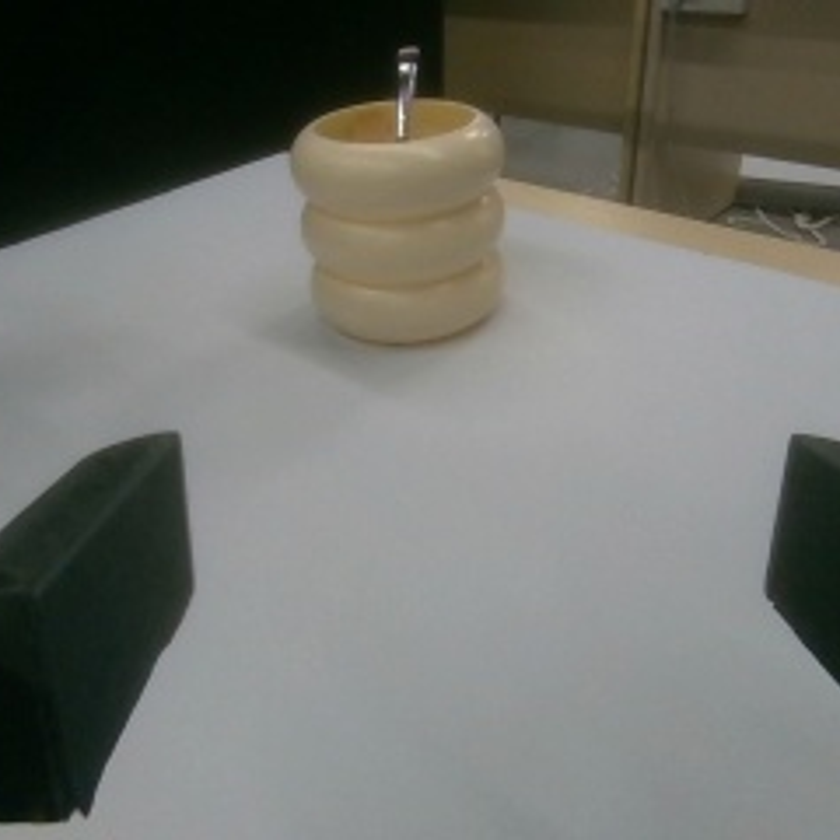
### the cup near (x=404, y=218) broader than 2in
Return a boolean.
True

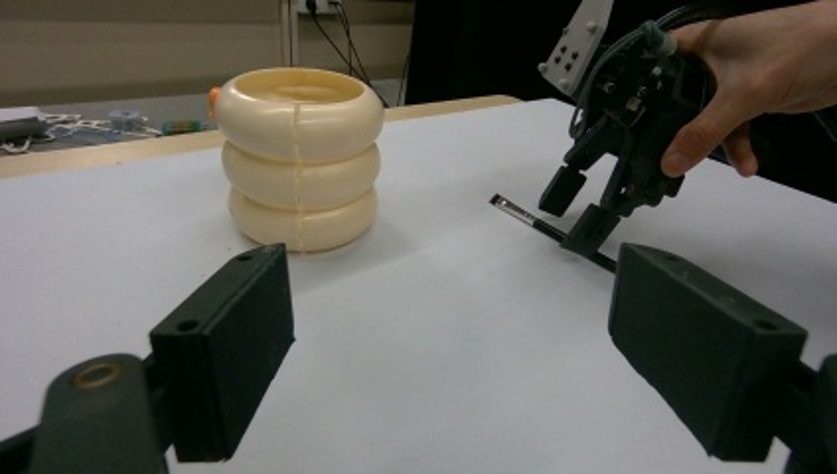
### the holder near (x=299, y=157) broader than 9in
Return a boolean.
False

